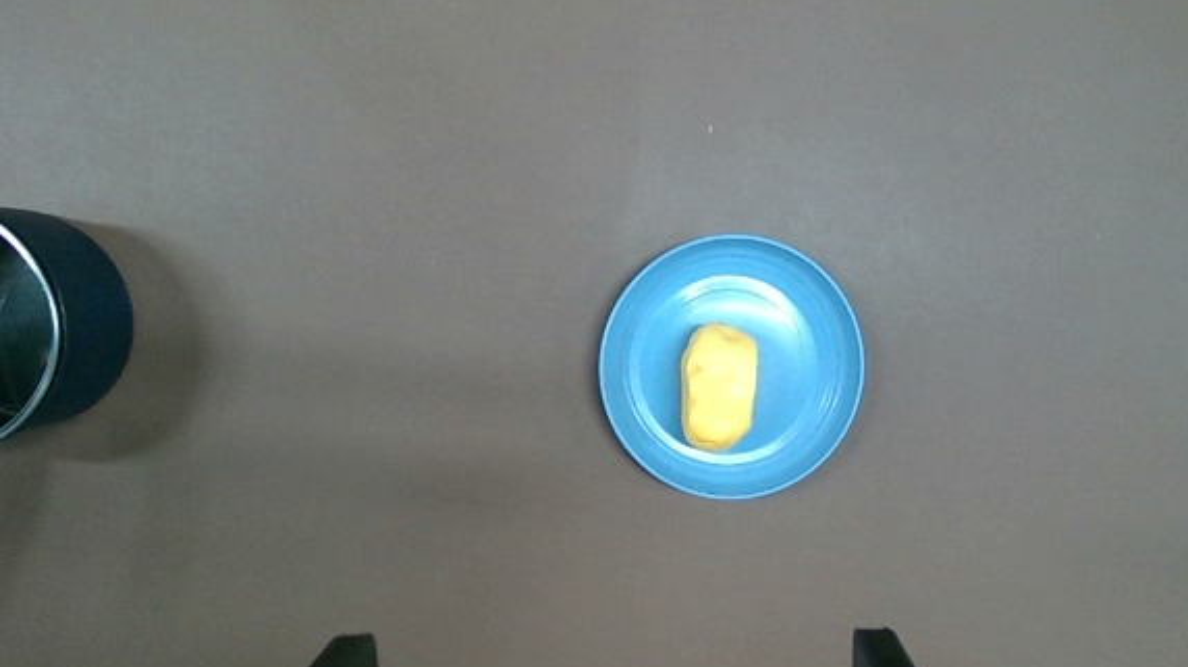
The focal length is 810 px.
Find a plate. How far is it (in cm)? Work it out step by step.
Pixel: (754, 285)
Endpoints: (599, 366), (862, 366)
Size in the image = 862 − 599 = 263 px
Physical size ≈ 19.8 cm
Distance from the camera = focal length × physical size ÷ size in the image = 810 × 19.8 ÷ 263 = 61.0 cm
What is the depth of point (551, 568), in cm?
62.5
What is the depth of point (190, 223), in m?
0.590
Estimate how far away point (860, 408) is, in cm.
62.6
